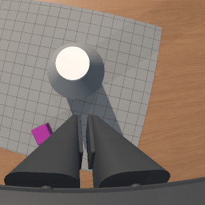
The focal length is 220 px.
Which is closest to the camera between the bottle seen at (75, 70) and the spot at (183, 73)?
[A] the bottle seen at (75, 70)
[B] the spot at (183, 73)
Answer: A
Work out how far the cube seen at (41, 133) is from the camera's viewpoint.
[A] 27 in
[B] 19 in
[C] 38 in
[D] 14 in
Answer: D
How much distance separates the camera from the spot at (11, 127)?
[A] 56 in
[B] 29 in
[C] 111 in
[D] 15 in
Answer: D
